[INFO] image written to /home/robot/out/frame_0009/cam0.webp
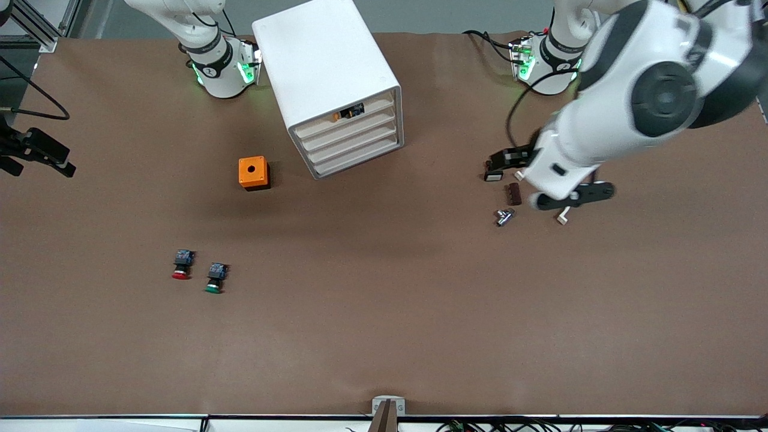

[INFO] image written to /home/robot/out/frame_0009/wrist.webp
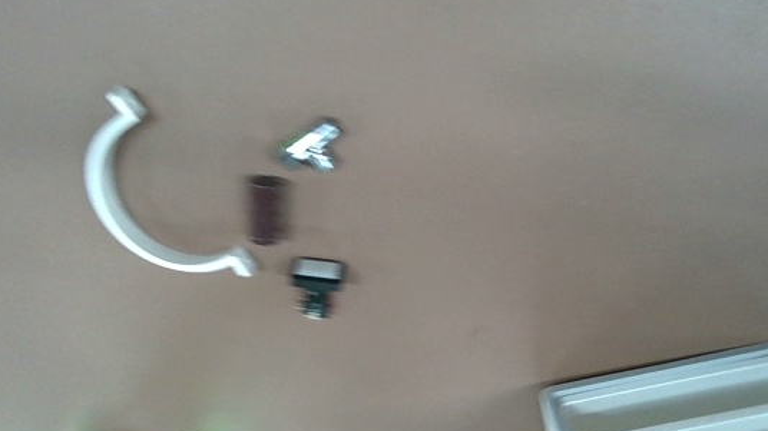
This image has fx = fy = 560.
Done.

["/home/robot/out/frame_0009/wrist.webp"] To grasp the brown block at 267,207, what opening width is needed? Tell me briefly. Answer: Looks like 3.5 cm.
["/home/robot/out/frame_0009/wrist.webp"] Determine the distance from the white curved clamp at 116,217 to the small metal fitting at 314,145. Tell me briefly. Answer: 20.6 cm
